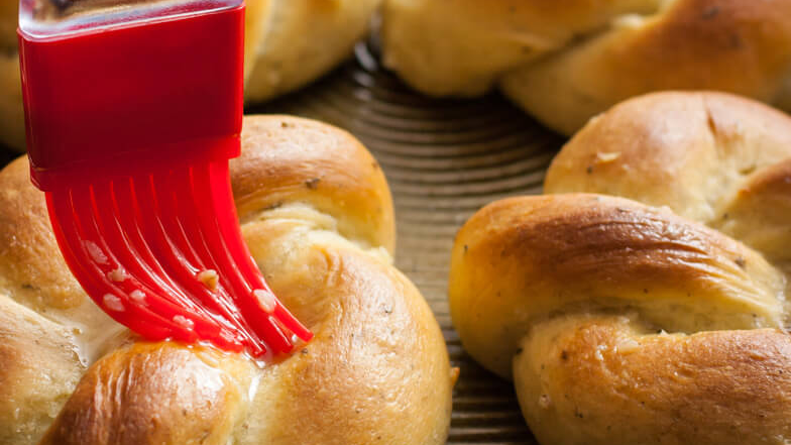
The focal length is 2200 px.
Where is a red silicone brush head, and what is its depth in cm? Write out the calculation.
Location: (153, 177)
Edges: (102, 28), (208, 343)
Size in pixels = √((208 − 102)² + (343 − 28)²) = 332 px
True size ≈ 5.3 cm
Depth = focal length × true size / size in pixels = 2200 × 5.3 / 332 = 35.1 cm
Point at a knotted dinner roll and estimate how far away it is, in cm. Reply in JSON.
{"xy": [160, 422], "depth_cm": 34.9}
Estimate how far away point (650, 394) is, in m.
0.367
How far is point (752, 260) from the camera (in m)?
0.383
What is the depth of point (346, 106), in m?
0.462
